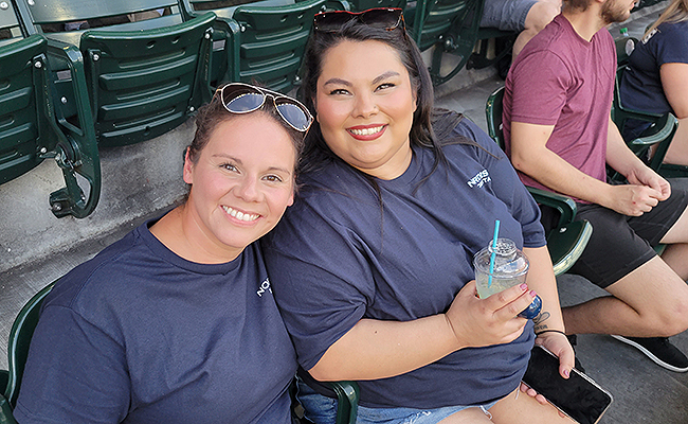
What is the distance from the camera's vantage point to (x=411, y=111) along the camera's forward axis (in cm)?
168

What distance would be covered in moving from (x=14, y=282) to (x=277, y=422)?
1832 mm

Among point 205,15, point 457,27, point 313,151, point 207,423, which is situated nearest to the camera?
point 207,423

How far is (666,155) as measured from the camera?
123 inches

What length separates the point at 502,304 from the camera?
4.57ft

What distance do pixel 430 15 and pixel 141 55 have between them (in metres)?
2.20

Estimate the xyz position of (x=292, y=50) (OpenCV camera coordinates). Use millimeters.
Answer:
(-270, -849, 3121)

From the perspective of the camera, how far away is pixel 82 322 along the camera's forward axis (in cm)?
112

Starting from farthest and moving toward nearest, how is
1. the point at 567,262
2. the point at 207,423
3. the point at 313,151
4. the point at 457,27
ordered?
the point at 457,27
the point at 567,262
the point at 313,151
the point at 207,423

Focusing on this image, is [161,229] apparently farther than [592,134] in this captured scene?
No

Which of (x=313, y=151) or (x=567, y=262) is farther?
(x=567, y=262)

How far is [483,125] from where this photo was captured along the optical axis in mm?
4605

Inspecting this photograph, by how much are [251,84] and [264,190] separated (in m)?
0.30

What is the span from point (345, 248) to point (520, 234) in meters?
0.70

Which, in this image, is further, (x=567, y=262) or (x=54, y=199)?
(x=54, y=199)

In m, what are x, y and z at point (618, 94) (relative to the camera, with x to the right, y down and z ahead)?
(1.51, -0.64, 3.25)

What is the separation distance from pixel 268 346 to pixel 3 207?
1.97m

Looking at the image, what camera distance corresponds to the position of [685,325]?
2.32 meters

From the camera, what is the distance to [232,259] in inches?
54.3

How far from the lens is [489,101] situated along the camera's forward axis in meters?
2.53

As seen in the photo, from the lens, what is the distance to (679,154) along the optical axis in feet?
10.2

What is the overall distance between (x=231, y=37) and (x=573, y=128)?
1.55 metres

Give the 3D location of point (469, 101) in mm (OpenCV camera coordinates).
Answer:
(1079, -951, 5105)
